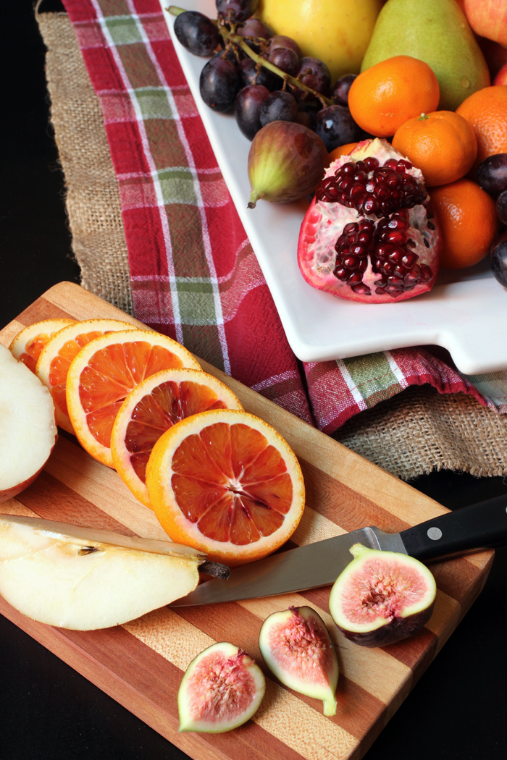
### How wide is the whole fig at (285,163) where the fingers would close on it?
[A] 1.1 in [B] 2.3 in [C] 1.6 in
C

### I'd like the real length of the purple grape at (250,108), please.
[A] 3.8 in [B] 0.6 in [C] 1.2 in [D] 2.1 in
C

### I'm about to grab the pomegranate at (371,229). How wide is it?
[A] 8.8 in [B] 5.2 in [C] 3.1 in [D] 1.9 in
C

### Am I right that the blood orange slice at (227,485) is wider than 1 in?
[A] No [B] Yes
B

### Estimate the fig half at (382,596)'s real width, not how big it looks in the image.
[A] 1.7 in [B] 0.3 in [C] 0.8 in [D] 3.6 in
A

